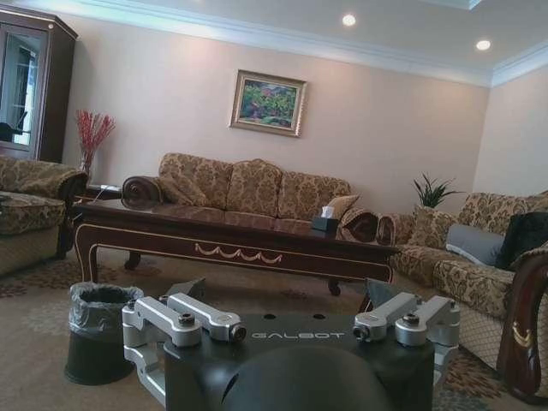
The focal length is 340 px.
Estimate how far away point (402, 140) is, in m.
3.915
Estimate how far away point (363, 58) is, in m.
3.846
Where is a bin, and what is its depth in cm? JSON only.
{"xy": [97, 329], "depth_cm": 106.8}
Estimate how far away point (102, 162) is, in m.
3.731
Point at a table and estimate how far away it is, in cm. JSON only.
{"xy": [232, 235], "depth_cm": 173.2}
